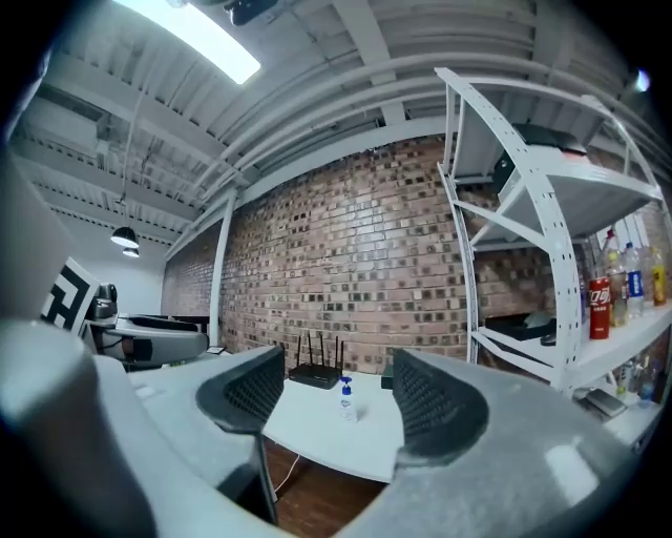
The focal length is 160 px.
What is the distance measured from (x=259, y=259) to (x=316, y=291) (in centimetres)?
70.3

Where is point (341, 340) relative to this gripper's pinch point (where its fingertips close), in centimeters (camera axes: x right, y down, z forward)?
(2.8, 37.9, 80.6)

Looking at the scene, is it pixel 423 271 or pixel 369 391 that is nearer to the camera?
pixel 369 391

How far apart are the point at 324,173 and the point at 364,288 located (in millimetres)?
1015

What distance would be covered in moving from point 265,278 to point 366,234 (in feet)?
3.015

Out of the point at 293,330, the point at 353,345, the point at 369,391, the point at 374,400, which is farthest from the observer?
the point at 293,330

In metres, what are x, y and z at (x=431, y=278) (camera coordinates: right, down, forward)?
(0.491, 0.050, 0.773)

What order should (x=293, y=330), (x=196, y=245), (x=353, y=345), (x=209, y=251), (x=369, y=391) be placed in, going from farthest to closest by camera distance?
(x=196, y=245) → (x=209, y=251) → (x=293, y=330) → (x=353, y=345) → (x=369, y=391)

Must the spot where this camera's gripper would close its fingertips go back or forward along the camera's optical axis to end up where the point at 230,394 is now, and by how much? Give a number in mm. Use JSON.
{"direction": "back", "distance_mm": 59}

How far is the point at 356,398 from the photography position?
0.567 meters

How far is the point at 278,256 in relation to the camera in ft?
4.159

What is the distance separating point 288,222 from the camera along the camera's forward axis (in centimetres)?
129.8

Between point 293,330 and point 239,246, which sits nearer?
point 293,330

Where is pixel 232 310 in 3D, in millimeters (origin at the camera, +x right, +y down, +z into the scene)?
(-1091, 422, 1438)

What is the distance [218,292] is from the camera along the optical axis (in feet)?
4.601

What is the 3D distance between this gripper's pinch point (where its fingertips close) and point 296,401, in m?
0.679

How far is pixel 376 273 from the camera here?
905 mm

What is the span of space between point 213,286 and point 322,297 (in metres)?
1.230

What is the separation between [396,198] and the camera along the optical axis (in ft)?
3.068

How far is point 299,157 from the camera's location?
5.402 ft

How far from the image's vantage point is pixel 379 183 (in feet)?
3.294

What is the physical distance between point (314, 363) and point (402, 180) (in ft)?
4.423

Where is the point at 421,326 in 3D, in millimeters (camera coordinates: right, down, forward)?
(434, 296, 749)

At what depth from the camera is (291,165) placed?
4.772ft

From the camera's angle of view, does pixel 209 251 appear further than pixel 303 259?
Yes

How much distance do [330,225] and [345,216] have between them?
0.128 meters

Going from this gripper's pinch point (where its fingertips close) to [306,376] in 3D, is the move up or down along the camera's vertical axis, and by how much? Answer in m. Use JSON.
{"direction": "down", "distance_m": 0.482}
